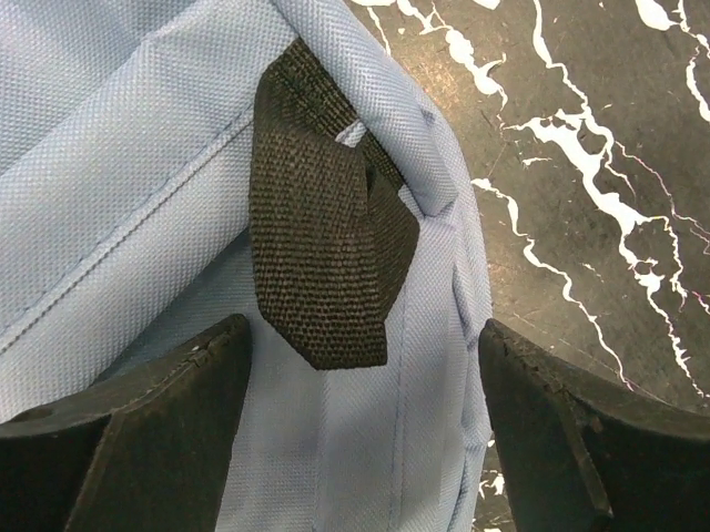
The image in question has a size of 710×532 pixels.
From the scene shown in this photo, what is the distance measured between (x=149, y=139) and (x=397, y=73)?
0.07 m

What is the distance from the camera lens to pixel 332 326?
3.81 inches

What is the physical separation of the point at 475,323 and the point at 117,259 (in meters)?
0.11

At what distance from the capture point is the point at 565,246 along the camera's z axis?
0.636ft

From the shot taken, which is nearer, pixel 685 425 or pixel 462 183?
pixel 685 425

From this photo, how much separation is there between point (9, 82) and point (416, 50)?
0.427 ft

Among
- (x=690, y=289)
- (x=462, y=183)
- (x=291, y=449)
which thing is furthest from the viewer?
(x=690, y=289)

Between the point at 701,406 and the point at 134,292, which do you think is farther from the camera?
the point at 701,406

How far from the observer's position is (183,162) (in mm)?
110

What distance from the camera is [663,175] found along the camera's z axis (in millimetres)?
190

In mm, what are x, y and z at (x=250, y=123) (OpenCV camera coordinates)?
(-24, -33, 113)

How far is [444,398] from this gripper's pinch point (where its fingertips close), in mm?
35

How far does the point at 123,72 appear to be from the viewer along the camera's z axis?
108mm

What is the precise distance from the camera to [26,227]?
0.347ft

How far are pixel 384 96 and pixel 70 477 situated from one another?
0.10 m

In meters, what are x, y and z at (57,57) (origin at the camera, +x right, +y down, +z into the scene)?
(-0.070, -0.049, 0.115)

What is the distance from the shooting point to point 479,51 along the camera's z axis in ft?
0.60

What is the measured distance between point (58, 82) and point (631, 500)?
14.1 cm

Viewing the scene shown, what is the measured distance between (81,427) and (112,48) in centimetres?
9.4

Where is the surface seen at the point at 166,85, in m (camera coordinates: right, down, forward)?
(-0.042, -0.040, 0.108)

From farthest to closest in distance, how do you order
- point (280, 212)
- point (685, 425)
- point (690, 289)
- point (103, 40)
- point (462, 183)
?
1. point (690, 289)
2. point (462, 183)
3. point (103, 40)
4. point (280, 212)
5. point (685, 425)

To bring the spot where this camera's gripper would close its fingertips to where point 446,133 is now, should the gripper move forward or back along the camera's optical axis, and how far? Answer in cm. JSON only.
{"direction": "forward", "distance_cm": 2.3}

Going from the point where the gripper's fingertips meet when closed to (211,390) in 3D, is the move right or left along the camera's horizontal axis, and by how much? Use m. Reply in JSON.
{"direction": "left", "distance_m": 0.036}

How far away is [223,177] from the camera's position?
0.11 metres

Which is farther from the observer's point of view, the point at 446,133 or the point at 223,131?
the point at 446,133

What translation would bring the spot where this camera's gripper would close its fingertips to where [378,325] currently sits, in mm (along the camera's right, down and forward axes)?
(2, -7, -50)

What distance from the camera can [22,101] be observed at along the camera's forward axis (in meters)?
0.11
